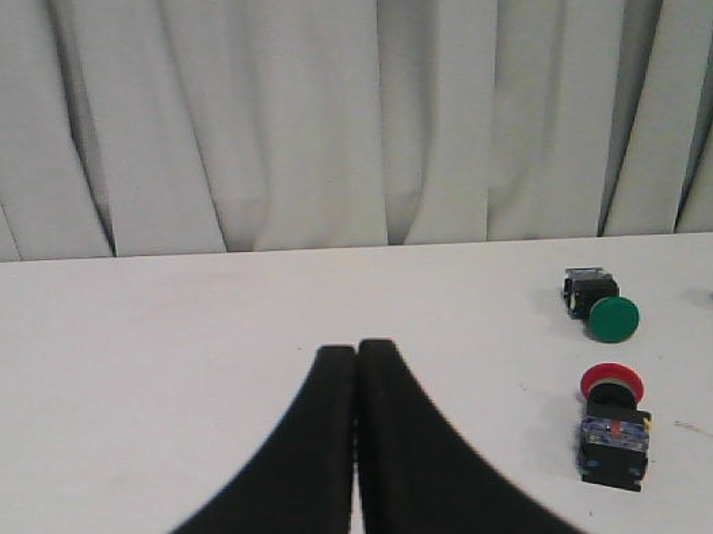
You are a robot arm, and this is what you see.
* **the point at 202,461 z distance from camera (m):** 0.464
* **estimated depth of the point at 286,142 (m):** 0.638
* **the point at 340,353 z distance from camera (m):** 0.119
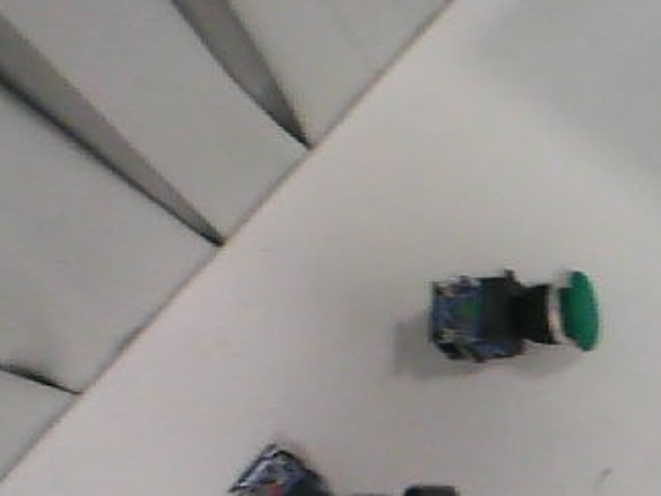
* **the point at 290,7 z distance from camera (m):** 0.490
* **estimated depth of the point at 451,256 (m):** 0.529
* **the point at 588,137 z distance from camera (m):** 0.525
